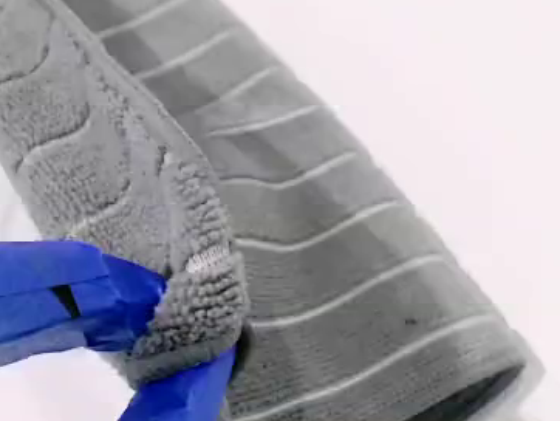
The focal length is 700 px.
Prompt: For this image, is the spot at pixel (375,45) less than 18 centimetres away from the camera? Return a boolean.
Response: False

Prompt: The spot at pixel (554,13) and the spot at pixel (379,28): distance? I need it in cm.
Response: 6.5 centimetres

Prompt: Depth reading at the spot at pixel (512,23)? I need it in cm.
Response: 24.6 centimetres

